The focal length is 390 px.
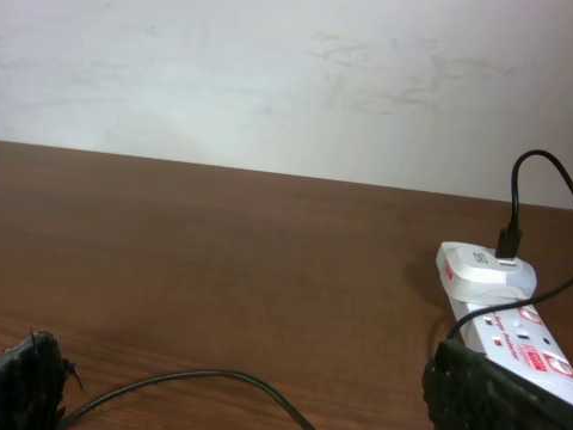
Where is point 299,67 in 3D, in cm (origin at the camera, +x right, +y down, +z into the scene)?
(1.7, -21.4, 56.3)

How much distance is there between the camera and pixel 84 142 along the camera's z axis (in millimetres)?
645

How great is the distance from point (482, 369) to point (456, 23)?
554 mm

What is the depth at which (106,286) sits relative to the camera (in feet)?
1.181

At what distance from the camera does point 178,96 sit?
59.6cm

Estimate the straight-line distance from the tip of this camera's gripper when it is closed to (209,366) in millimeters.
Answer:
223

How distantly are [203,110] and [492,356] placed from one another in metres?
0.494

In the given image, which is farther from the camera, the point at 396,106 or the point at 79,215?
the point at 396,106

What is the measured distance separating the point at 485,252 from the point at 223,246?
277mm

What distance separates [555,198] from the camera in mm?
622

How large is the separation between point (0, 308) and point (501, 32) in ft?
2.135

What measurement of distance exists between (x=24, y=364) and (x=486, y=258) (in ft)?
1.341

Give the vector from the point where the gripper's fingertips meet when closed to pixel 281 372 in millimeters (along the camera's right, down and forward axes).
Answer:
(5, 87, 206)

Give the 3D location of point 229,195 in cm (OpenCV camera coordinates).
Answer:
(-8.3, -2.9, 55.8)

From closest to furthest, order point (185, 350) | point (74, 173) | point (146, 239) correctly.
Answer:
point (185, 350)
point (146, 239)
point (74, 173)

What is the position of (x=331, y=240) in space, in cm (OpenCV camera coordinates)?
(5.3, 3.1, 47.8)

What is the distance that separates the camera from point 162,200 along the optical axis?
523 millimetres

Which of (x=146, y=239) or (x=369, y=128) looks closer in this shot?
(x=146, y=239)

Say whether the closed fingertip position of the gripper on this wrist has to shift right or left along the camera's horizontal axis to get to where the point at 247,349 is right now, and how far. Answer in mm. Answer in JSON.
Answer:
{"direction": "left", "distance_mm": 23}

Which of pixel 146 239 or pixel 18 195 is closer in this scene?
pixel 146 239

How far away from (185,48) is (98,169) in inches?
9.14

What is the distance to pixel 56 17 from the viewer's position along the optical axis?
555mm

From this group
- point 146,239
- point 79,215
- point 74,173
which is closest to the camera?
point 146,239

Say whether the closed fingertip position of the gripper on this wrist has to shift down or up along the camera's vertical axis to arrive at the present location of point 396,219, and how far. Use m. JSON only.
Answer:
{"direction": "up", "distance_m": 0.029}

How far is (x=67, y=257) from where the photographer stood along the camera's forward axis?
0.392m

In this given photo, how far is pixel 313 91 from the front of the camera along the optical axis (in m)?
0.577

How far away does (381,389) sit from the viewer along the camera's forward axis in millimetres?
298
